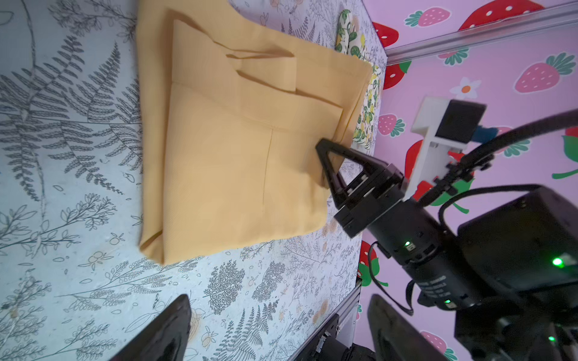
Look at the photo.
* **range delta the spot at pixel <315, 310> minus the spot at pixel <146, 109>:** 306 mm
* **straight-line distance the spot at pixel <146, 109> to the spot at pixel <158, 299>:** 160 mm
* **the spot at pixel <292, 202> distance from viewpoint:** 283 mm
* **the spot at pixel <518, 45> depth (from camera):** 482 mm
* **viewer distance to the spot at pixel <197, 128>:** 174 mm
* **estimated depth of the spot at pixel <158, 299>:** 190 mm
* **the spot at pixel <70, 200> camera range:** 137 mm
